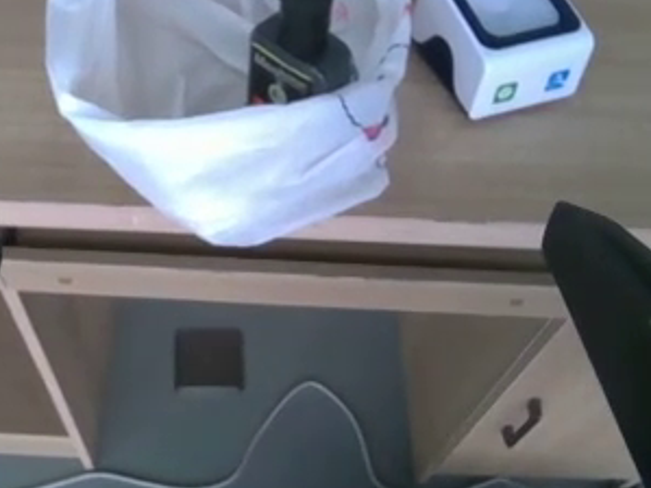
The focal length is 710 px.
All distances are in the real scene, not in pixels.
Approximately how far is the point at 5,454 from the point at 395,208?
2.747ft

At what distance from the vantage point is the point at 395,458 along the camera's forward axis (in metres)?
1.16

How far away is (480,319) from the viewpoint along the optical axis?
0.92m

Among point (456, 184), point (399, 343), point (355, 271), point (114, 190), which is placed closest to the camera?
point (114, 190)

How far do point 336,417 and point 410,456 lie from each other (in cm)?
12.6

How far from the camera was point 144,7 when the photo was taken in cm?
59.3

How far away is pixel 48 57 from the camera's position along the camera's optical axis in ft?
1.40

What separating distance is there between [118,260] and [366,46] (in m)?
0.25

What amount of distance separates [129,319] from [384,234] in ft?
2.61

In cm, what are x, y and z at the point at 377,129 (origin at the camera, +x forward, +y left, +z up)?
(48.8, -3.2, 7.3)

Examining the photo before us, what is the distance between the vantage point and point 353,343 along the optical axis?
49.58 inches

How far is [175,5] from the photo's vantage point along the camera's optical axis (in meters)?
0.60

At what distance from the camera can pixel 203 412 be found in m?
1.15

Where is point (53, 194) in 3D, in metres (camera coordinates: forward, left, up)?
(0.483, 0.188, 0.034)

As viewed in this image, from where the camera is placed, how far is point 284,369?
3.972 feet

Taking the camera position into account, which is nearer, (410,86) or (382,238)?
(382,238)

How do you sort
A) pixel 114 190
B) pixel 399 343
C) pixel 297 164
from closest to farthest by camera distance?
pixel 297 164 → pixel 114 190 → pixel 399 343

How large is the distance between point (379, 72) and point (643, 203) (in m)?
0.21

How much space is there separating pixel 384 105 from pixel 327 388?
2.597 ft

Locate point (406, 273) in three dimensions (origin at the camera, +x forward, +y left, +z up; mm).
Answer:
(602, -61, -25)

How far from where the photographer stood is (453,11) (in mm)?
558

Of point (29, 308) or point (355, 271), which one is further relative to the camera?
point (29, 308)

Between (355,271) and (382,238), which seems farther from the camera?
(355,271)
